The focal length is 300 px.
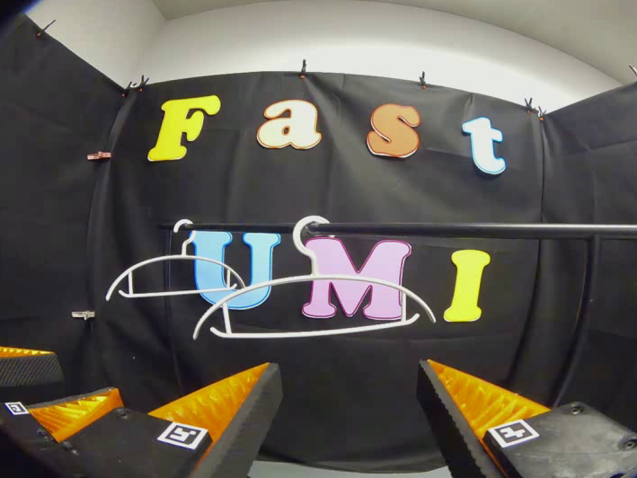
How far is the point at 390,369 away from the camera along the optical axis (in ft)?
2.961

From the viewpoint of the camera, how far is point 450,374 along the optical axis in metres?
0.120

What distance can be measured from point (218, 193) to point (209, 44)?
1107 millimetres

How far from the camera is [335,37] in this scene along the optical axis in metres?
1.182

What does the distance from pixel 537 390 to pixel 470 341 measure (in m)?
0.408

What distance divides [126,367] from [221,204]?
917 mm

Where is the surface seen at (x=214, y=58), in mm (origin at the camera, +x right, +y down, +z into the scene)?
(-582, -1062, 1178)

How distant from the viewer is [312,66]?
116.3cm

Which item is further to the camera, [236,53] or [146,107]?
[236,53]

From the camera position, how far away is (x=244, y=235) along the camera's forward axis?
930mm

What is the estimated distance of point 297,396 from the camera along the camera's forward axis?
90.2 centimetres

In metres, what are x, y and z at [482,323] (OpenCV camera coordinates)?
(0.592, 0.356, 0.902)

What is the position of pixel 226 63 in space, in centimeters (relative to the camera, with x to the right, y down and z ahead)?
(-49.8, -100.6, 117.5)

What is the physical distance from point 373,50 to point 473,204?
1028 mm

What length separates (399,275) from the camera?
908mm

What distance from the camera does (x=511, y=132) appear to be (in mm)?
956

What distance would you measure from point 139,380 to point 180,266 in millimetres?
653

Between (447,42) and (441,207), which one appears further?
(447,42)

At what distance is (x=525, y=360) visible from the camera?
0.844 m

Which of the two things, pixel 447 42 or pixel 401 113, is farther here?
pixel 447 42

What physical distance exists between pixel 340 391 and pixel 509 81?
76.29 inches
